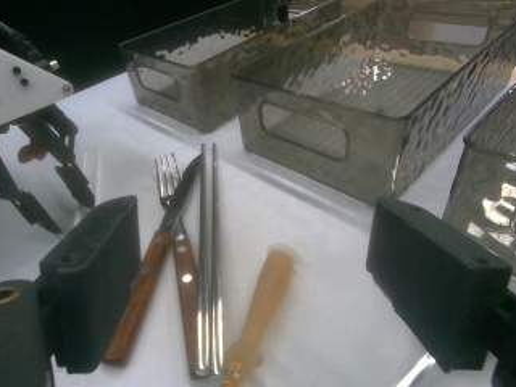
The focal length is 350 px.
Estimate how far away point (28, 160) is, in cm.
29.9
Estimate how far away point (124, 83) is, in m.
0.538
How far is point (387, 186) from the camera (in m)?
0.244
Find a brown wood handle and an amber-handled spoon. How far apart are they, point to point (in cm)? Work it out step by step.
Brown wood handle: at (116, 355), depth ≈ 19.2 cm
Amber-handled spoon: at (242, 357), depth ≈ 17.8 cm
Offset across the image ≈ 6.9 cm
Depth offset = 19.2 - 17.8 = 1.4 cm
Distance = √(offset across the image² + depth offset²) = √(6.9² + 1.4²) = 7.0 cm
